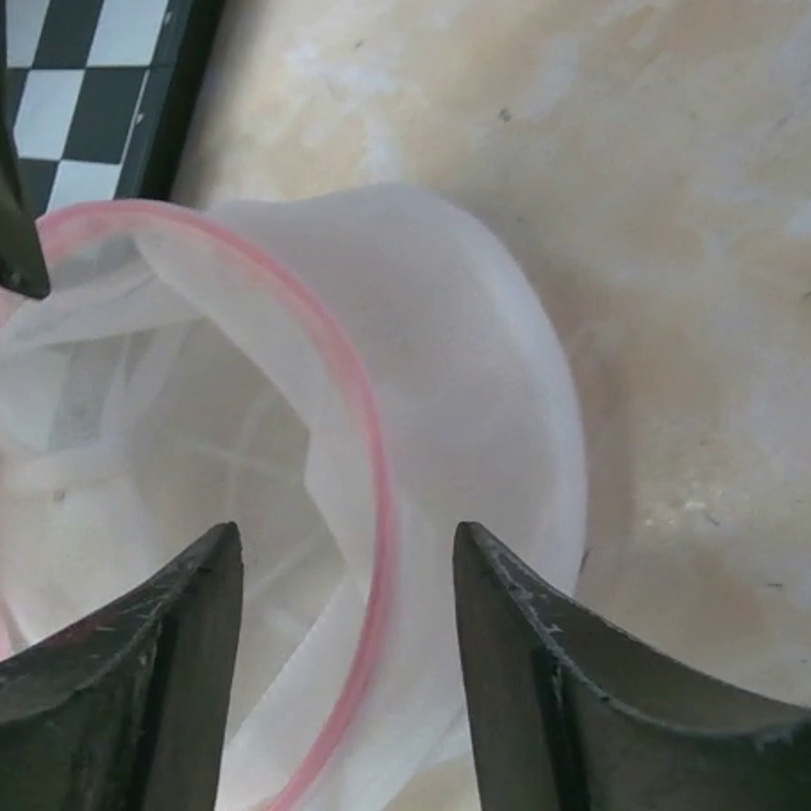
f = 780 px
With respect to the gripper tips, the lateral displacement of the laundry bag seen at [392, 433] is 0.010 metres right.
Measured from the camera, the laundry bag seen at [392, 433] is 0.191 metres away.
